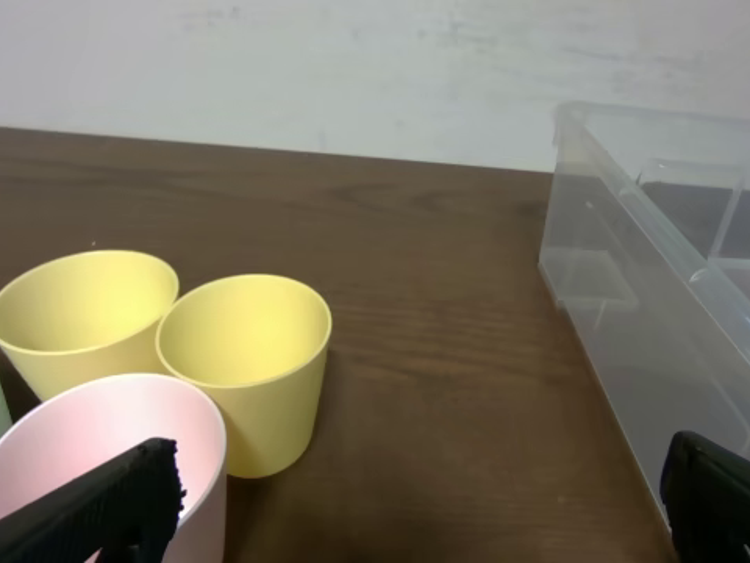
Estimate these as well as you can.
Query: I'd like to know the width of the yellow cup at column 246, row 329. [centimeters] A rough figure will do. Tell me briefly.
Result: Maybe 6 cm.
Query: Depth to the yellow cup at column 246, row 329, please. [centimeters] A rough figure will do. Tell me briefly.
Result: Around 27 cm.
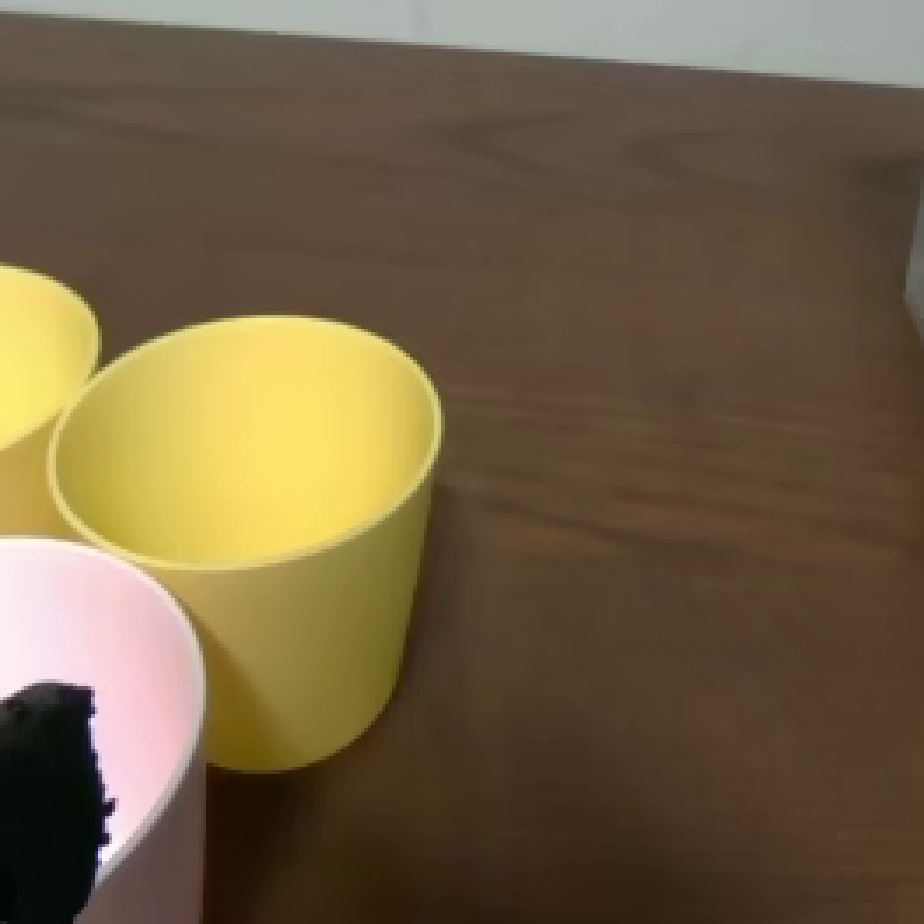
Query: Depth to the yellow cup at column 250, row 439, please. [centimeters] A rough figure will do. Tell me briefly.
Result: Around 27 cm.
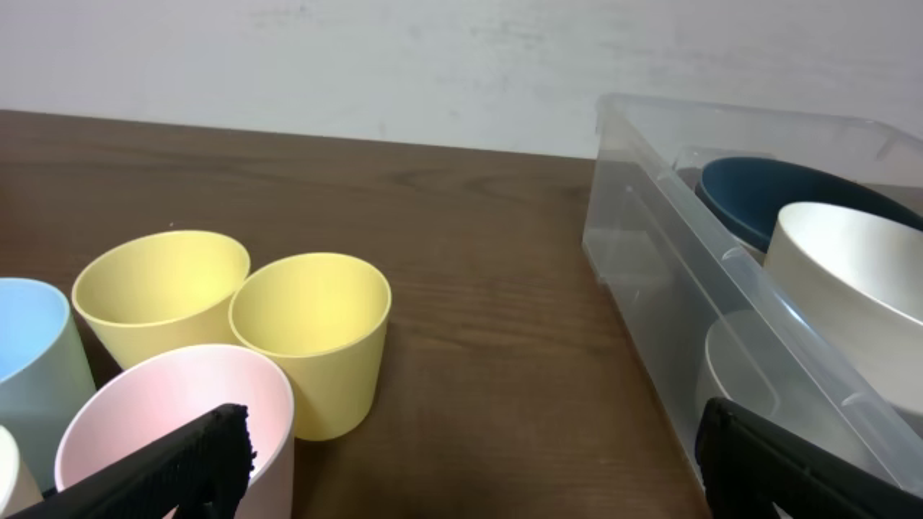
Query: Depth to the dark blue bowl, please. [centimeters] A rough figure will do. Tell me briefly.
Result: Around 41 cm.
